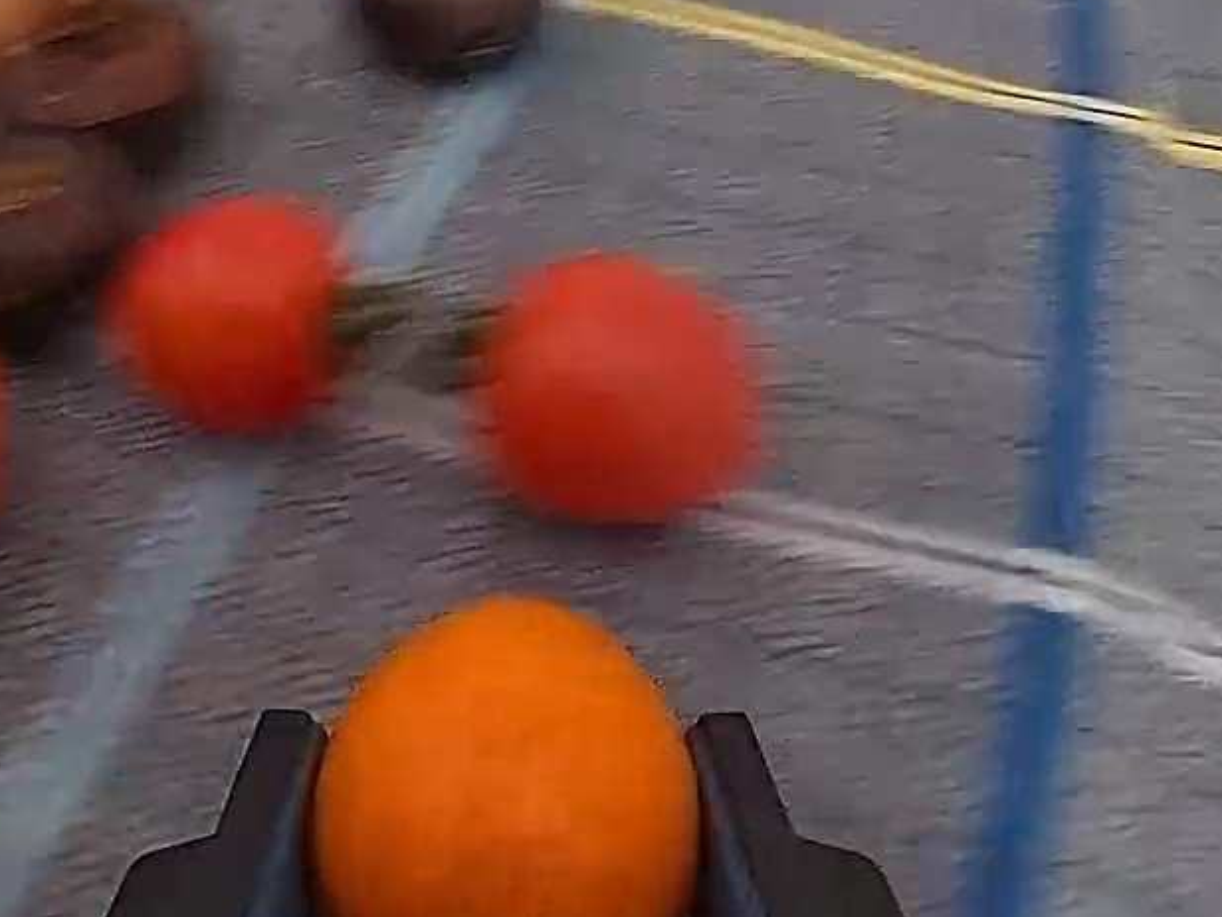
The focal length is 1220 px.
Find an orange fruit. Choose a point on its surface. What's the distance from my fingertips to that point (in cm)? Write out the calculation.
Where the fingertips would meet: at (508, 771), depth ≈ 12.9 cm
Orange fruit: at (502, 820), depth ≈ 9.3 cm
Forward = object depth - fingertip depth = 9.3 - 12.9 = -3.6 cm
Right of the fingertips ≈ -0.1 cm
Down from the fingertips ≈ -0.6 cm
Straight-line distance = √(forward² + right² + down²) = √((-3.6)² + (-0.1)² + (-0.6)²) = 3.7 cm
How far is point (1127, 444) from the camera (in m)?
0.156
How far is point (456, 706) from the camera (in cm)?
10.0
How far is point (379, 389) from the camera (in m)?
0.167
